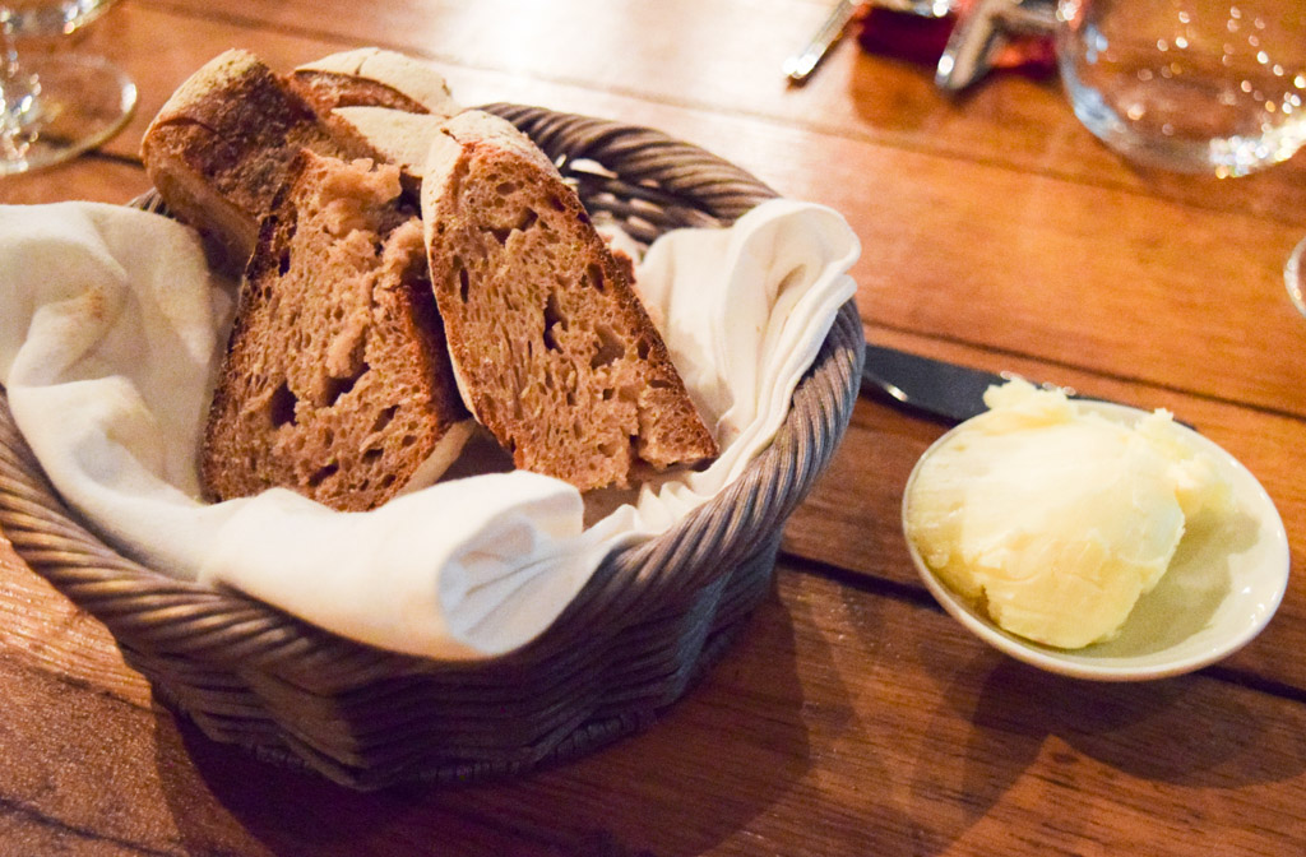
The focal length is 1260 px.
depth of the bread slice with crust seen at (545, 315): 29.9 cm
depth of the knife seen at (938, 385): 36.0 cm
depth of the small white dish: 29.2 cm
depth of the butter: 28.1 cm
